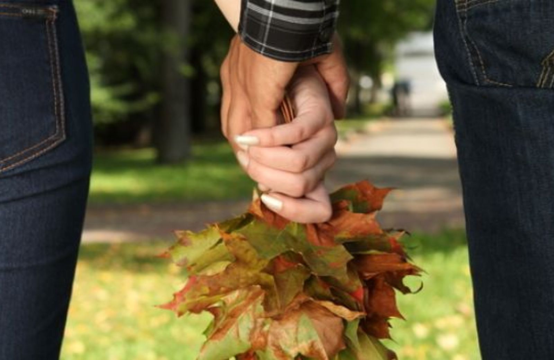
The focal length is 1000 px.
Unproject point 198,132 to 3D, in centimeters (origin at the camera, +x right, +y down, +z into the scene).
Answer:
(-237, -142, 3023)

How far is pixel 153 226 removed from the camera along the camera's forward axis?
35.1 ft

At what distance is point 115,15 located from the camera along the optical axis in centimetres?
1658

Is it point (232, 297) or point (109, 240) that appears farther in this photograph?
point (109, 240)

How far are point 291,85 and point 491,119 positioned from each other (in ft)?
1.39

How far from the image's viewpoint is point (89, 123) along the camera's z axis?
1953 mm

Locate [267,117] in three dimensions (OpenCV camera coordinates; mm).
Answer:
(-17, -111, 1775)

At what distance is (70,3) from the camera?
75.1 inches

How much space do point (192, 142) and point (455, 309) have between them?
21060 mm

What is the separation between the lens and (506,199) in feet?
4.99

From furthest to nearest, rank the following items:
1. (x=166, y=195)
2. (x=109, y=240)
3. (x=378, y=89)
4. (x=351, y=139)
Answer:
(x=378, y=89) > (x=351, y=139) > (x=166, y=195) > (x=109, y=240)

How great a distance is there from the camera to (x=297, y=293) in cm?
161

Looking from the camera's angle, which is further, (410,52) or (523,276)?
(410,52)

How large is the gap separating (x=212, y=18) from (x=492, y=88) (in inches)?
858

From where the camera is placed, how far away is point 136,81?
2234 cm

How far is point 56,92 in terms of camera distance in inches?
73.3

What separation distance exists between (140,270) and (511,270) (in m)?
6.51

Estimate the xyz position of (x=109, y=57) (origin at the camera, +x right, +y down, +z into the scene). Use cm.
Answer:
(-295, -215, 1769)

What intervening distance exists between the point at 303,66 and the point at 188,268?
420mm

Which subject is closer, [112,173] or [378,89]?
[112,173]

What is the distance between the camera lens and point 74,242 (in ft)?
6.25

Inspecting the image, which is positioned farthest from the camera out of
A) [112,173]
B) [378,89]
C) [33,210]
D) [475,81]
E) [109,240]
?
[378,89]

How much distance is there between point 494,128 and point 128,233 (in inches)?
352
